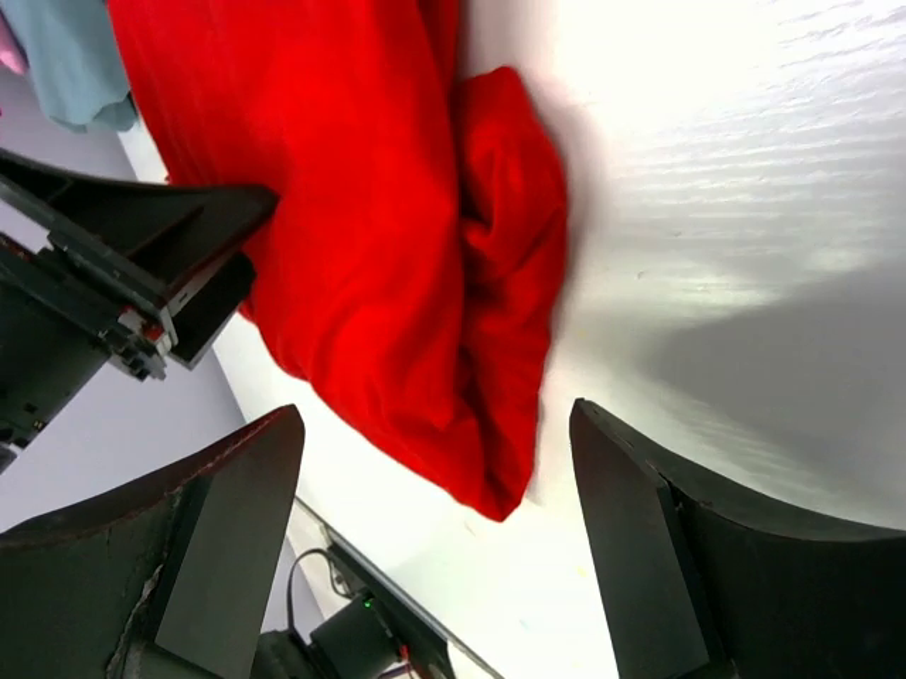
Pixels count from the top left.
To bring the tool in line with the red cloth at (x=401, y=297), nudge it left.
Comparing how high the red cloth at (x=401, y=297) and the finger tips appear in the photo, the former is higher.
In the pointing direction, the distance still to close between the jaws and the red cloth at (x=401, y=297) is 4.6 cm.
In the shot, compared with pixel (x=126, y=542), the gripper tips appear higher.
